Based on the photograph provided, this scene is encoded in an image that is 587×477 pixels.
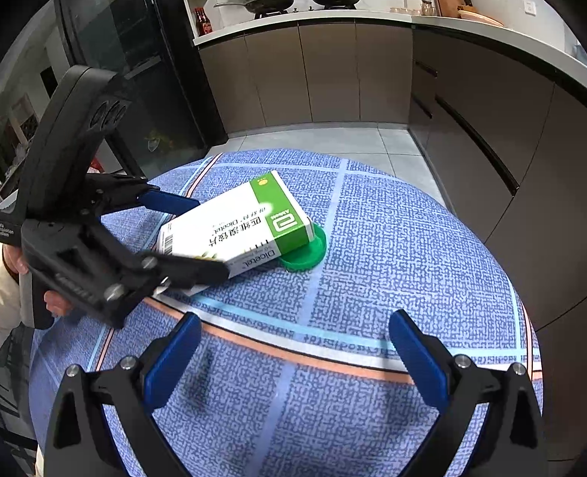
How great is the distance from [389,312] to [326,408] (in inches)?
2.75

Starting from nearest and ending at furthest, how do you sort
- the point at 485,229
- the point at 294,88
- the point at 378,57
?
the point at 485,229 → the point at 378,57 → the point at 294,88

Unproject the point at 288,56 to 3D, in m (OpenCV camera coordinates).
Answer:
(-0.033, -1.036, 1.036)

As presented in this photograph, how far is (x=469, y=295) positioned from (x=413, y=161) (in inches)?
46.75

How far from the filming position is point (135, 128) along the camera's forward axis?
855mm

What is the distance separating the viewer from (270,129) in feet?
4.813

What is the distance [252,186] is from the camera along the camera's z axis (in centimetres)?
17.9

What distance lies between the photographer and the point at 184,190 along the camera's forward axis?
246 millimetres

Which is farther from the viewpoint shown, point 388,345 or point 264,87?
point 264,87

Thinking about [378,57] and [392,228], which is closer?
[392,228]

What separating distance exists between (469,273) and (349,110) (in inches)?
56.18

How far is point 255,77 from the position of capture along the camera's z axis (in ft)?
3.795

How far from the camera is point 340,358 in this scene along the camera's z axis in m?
0.122

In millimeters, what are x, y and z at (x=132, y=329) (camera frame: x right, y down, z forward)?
(-136, 75, 152)

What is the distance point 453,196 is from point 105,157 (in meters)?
2.662

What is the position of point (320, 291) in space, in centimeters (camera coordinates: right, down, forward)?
(1.8, 3.5, 15.0)

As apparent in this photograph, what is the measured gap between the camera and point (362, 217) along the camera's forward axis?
18.1cm

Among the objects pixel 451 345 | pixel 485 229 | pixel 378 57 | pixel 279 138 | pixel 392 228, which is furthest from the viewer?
pixel 279 138

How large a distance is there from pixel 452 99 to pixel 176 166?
4.749ft

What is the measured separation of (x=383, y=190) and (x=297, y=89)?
1.326 m

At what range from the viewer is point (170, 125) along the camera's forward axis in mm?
1160

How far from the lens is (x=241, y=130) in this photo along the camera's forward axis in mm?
1492

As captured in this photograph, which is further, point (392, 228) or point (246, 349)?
point (392, 228)
